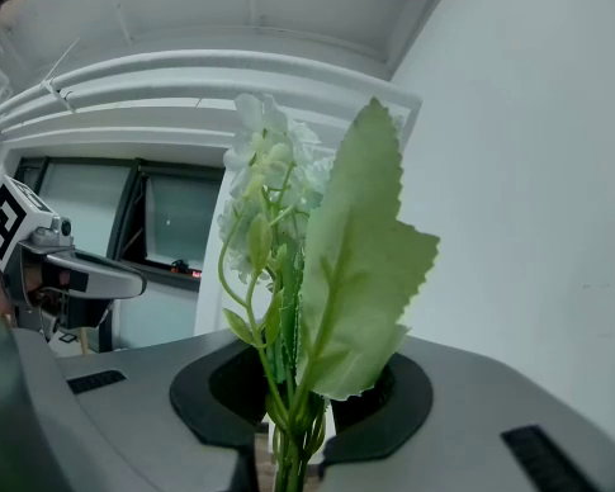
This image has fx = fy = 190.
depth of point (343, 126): 110 centimetres.
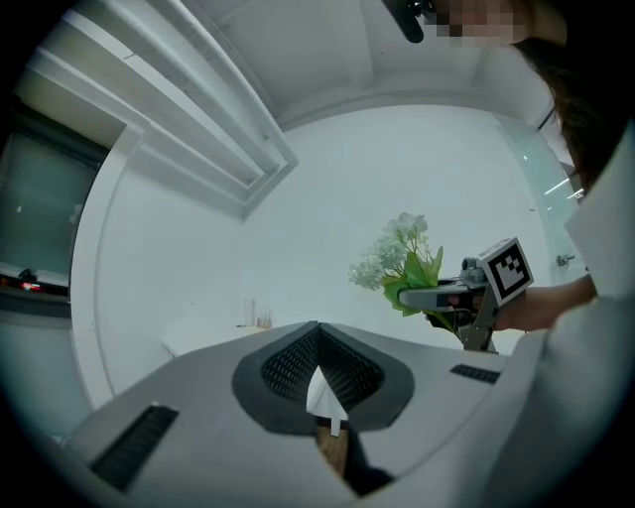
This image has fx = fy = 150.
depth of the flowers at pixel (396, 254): 21 centimetres.
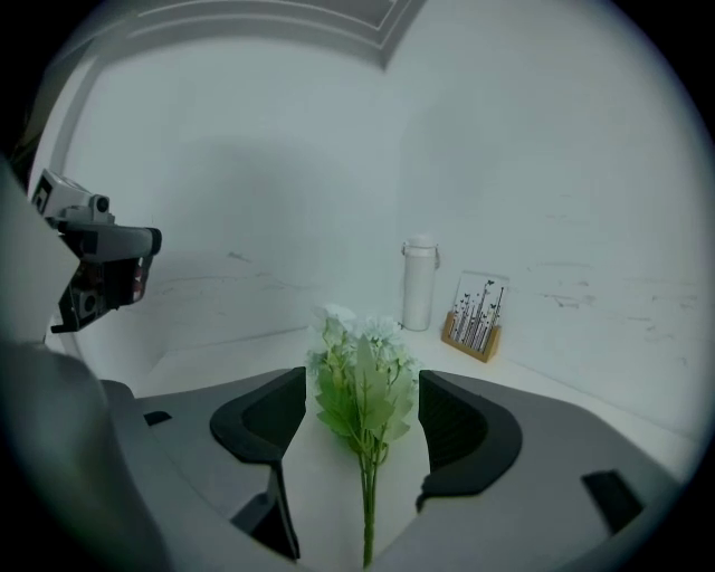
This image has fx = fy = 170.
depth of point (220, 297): 29 centimetres.
